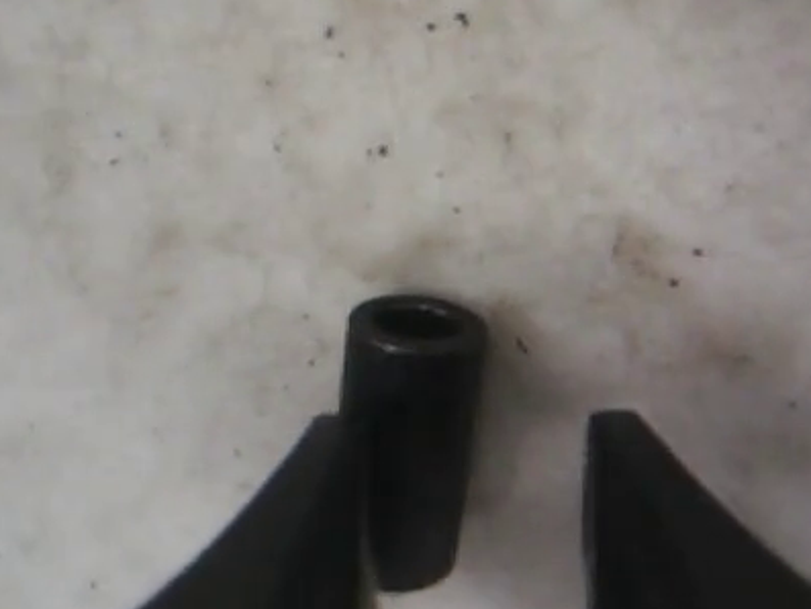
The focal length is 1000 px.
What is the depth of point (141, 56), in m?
0.133
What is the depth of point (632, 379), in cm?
13.1
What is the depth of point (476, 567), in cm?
14.3
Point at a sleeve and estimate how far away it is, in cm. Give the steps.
Position in the image: (413, 438)
Edge pixels: (387, 591), (422, 295)
Size in pixels = √((422 − 387)² + (591 − 295)²) = 298 px
Actual size ≈ 3.7 cm
Depth = focal length × actual size ÷ size in pixels = 1000 × 3.7 ÷ 298 = 12.4 cm
